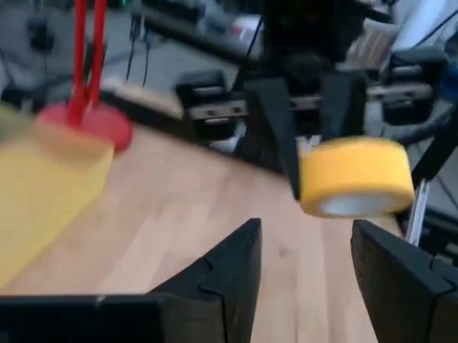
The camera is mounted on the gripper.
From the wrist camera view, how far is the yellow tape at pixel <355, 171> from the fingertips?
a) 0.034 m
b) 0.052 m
b) 0.052 m
